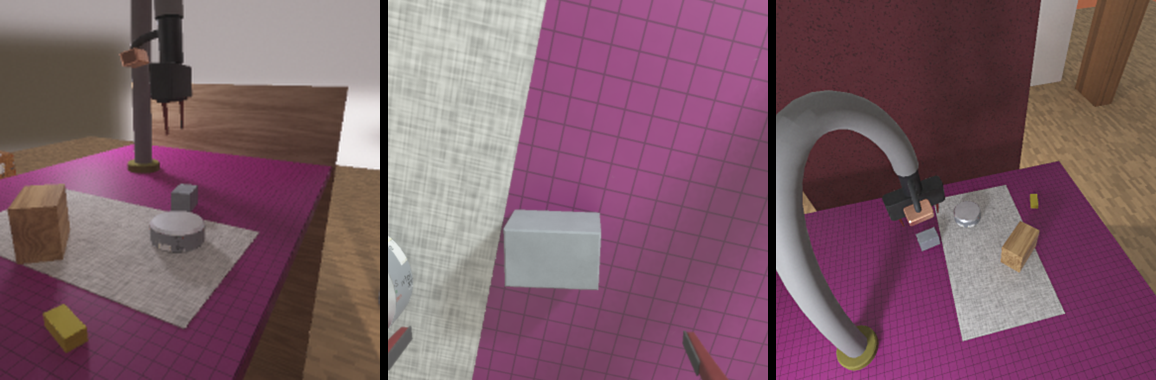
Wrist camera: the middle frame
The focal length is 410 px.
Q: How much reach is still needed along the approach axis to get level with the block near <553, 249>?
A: 109 mm.
